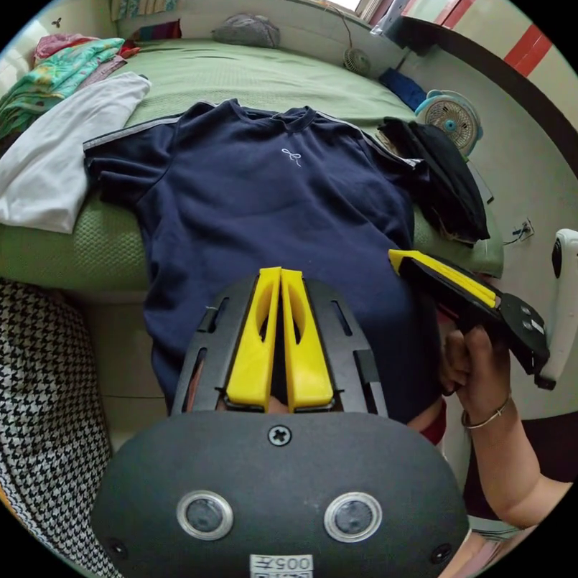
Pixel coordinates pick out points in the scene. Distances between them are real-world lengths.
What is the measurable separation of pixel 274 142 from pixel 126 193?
279 millimetres

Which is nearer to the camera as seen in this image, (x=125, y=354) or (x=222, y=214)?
(x=222, y=214)

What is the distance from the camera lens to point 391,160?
1.238 ft

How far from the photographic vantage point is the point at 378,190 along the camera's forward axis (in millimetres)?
354

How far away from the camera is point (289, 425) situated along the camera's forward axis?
0.168 feet

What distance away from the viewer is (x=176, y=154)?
254 mm

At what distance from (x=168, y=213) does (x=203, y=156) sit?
124mm

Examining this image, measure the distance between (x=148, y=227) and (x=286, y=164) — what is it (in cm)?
24.6

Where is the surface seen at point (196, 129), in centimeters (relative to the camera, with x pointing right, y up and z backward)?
(-16.5, 28.4, -26.8)

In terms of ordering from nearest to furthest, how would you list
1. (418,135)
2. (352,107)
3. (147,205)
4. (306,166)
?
1. (147,205)
2. (306,166)
3. (418,135)
4. (352,107)

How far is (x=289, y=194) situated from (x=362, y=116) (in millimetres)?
471

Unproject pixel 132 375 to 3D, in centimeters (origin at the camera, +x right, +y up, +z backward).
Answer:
(-52.5, -29.6, -52.0)

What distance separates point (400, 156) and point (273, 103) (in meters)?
0.36

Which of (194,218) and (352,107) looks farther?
(352,107)

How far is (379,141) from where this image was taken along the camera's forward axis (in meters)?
0.45

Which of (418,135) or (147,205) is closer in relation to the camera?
(147,205)

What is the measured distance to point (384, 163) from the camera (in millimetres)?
387

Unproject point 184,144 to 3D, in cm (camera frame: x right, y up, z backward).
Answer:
(-17.6, 24.4, -26.0)

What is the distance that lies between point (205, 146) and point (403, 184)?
16.37 inches

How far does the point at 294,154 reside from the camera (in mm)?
328

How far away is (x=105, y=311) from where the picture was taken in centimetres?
53.6

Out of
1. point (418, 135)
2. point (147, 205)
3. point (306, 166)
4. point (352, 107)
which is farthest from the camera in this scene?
point (352, 107)

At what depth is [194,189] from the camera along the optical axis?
25.1cm
